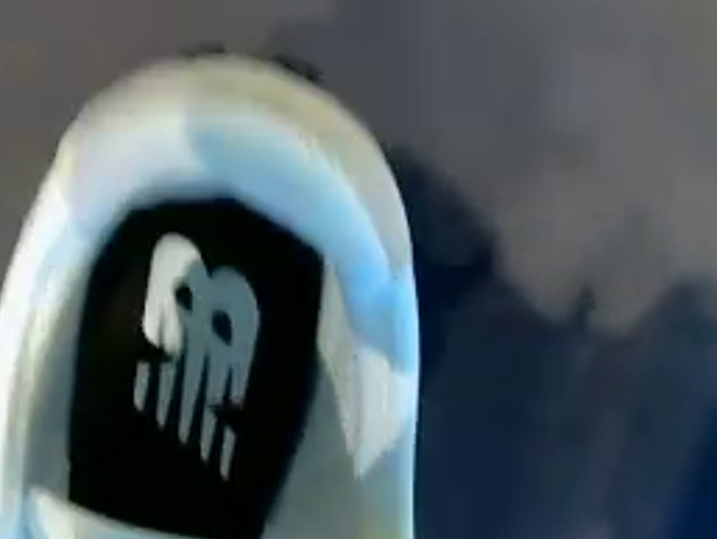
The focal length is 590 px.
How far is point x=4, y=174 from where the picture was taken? 16.7 centimetres
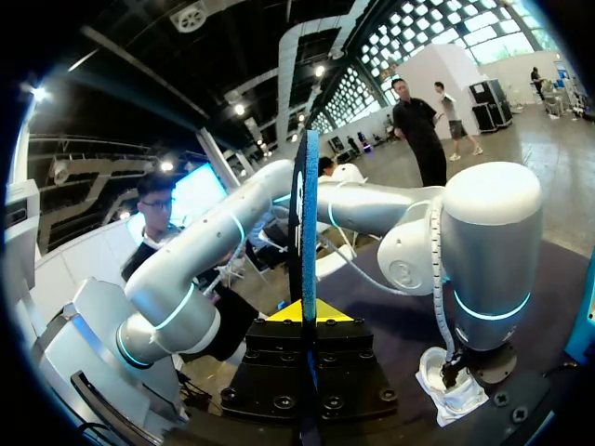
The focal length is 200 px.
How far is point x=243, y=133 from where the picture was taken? 659.5 centimetres
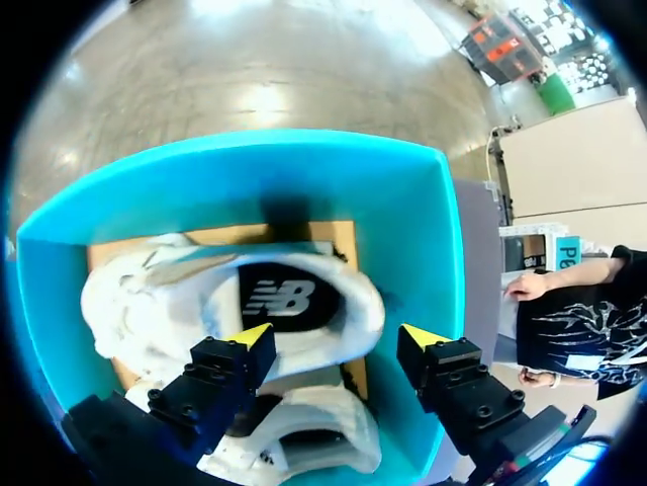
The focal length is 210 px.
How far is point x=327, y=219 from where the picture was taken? 21.1 centimetres
